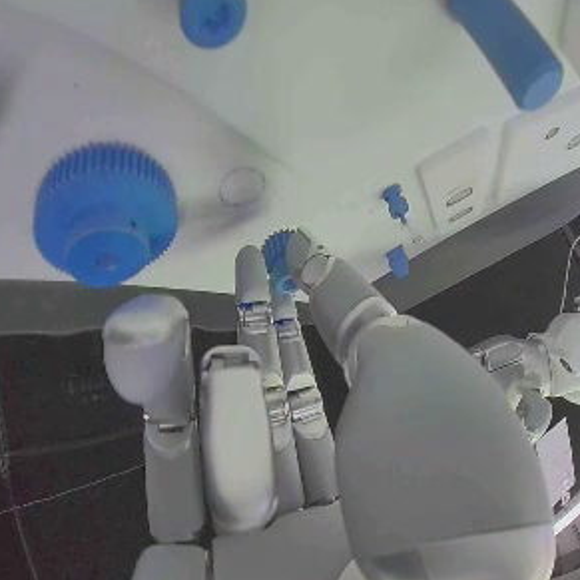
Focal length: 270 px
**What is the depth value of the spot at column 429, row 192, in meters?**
0.176 meters.

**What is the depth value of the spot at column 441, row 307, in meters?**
0.663 meters.

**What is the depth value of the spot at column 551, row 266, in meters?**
0.546 meters.

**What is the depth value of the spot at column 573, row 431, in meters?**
0.663 meters.

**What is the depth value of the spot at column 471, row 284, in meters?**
0.634 meters.

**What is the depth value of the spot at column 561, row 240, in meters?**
0.532 meters.

